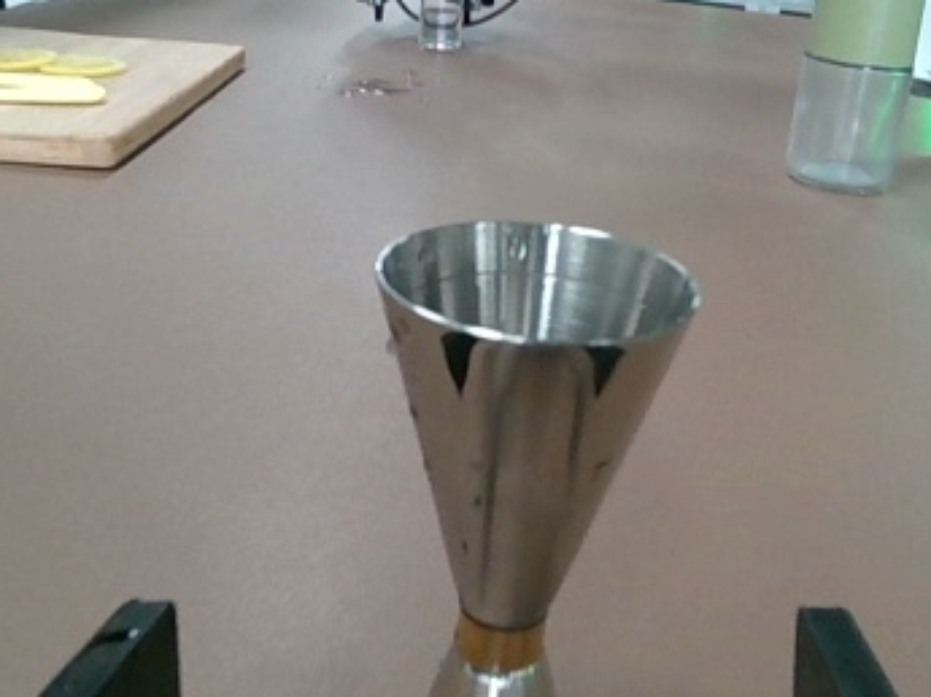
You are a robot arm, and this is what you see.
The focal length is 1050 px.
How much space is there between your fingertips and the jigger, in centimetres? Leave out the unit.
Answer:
4.9
